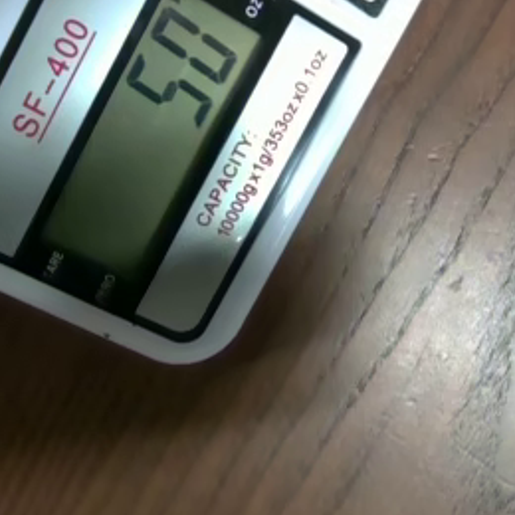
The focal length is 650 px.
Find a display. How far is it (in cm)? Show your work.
Pixel: (181, 76)
Edges: (93, 261), (218, 11)
Size in pixels = √((218 - 93)² + (261 - 11)²) = 280 px
Real size ≈ 5.3 cm
Depth = focal length × real size / size in pixels = 650 × 5.3 / 280 = 12.3 cm
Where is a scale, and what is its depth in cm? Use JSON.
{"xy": [62, 98], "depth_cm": 11.8}
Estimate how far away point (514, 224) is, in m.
0.149
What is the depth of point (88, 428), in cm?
14.7
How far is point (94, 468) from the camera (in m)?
0.148
